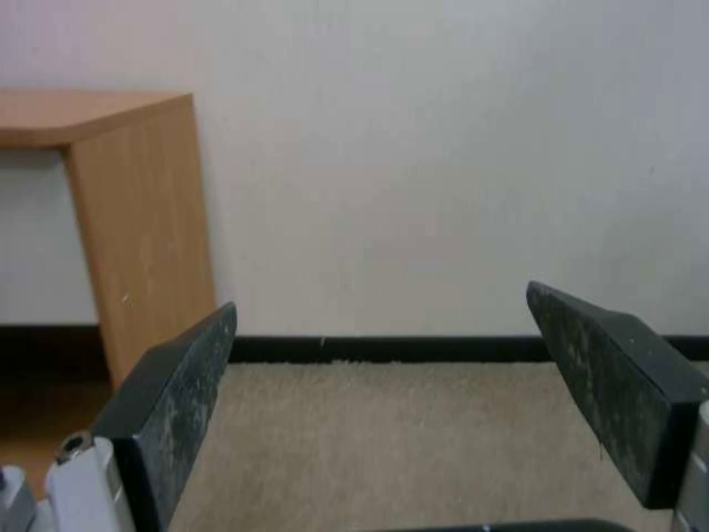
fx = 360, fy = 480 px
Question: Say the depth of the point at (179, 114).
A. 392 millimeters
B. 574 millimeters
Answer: B

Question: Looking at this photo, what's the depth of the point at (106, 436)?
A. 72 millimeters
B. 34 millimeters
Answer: A

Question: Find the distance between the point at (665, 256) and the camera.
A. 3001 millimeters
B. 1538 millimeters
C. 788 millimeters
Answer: C

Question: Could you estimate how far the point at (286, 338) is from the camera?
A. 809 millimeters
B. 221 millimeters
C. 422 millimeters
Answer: A

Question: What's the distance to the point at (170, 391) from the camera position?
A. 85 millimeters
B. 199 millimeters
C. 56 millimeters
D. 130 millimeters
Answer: A

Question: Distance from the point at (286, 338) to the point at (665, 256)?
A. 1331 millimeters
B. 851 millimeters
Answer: B

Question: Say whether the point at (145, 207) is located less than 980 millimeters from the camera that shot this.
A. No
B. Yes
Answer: B

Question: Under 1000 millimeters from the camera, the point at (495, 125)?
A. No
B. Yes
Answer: B

